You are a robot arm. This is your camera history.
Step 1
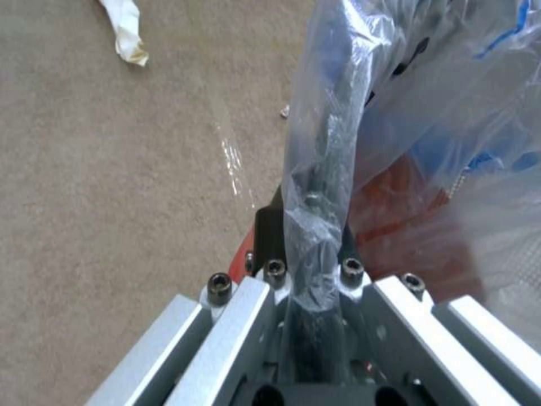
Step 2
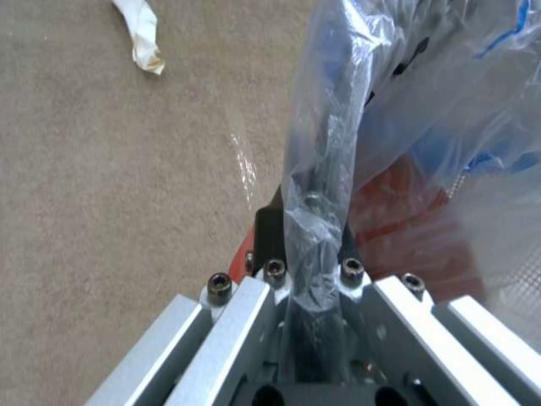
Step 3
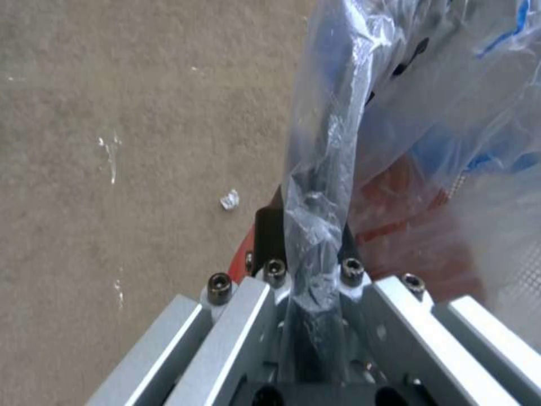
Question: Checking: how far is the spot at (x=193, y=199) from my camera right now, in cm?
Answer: 48.6

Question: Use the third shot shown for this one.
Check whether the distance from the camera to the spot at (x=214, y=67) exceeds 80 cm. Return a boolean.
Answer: False

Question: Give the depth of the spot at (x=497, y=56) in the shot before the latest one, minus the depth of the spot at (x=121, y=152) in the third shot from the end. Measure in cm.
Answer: -40.6

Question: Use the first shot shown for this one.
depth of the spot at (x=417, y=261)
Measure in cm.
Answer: 20.4

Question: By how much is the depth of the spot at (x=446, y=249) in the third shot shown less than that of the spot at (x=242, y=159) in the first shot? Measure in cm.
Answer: 44.6

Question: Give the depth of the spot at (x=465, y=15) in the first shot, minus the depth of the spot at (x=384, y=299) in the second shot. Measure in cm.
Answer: 5.0

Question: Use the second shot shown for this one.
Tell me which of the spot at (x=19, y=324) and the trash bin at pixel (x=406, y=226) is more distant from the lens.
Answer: spot at (x=19, y=324)

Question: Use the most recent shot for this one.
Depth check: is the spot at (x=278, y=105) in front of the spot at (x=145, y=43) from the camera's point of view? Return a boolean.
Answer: False

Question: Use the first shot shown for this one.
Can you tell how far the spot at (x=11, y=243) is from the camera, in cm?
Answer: 42.0

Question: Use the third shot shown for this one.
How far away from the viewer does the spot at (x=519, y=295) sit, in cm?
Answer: 18.4

